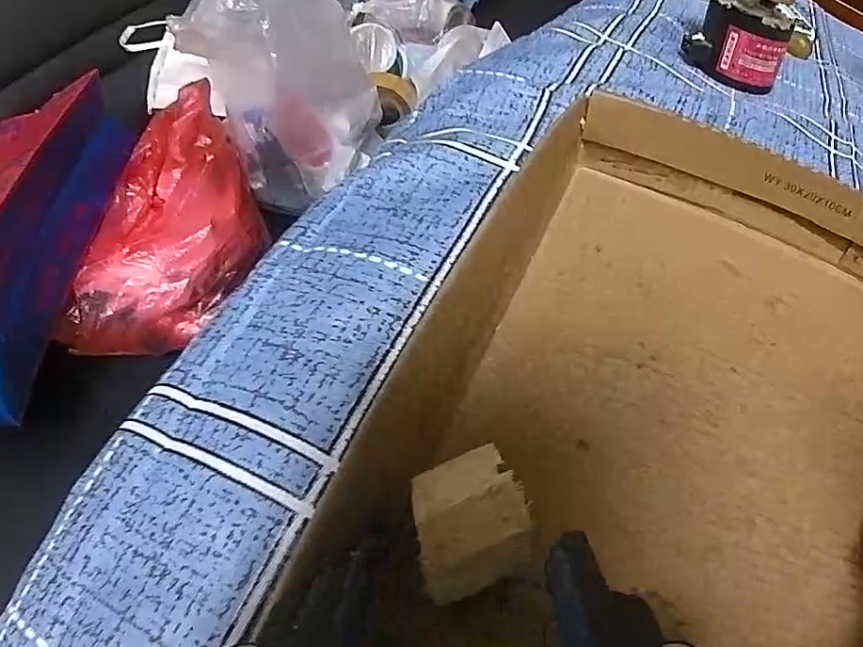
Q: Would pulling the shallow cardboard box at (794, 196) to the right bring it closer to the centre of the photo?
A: no
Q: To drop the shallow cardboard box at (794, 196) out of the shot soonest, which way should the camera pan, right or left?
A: left
